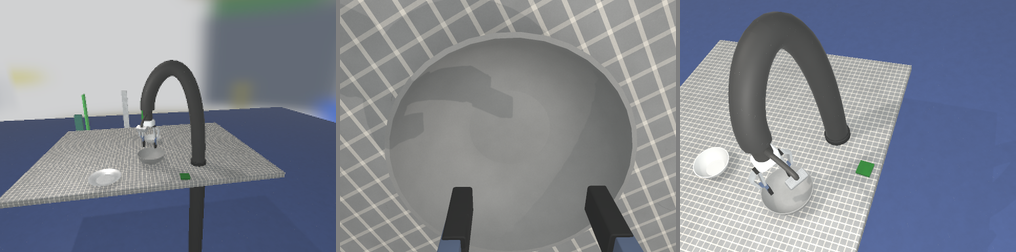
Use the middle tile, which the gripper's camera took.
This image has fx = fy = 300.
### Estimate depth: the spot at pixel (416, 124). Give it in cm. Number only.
21

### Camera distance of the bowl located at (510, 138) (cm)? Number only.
24

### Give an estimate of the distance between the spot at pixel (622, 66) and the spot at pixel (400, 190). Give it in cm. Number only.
18

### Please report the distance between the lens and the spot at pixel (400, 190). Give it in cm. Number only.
20

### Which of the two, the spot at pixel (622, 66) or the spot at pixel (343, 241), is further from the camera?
spot at pixel (343, 241)

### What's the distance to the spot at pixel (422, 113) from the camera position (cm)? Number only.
21

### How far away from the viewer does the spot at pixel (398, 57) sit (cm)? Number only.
22

